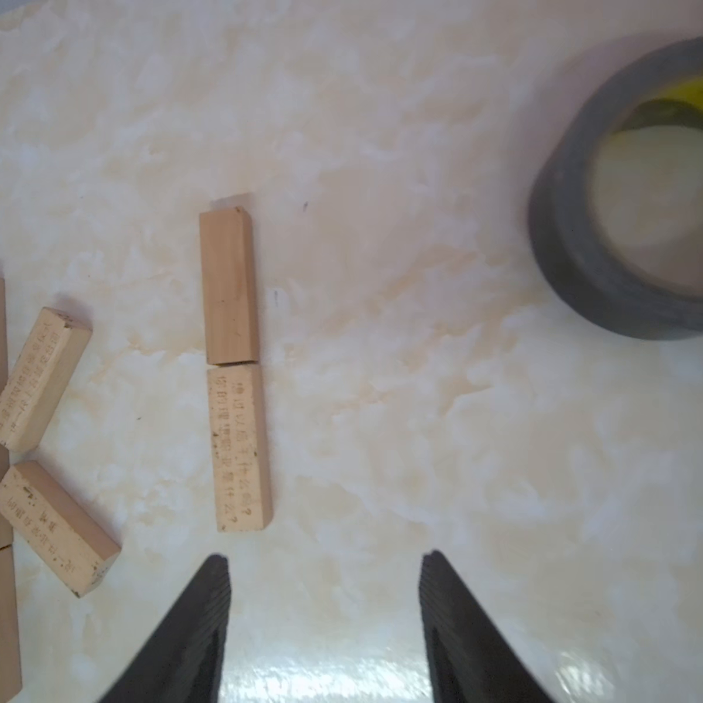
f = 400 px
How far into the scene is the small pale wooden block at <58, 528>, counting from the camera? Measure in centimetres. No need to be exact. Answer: 21 cm.
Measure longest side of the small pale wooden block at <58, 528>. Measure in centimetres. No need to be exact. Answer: 8 cm.
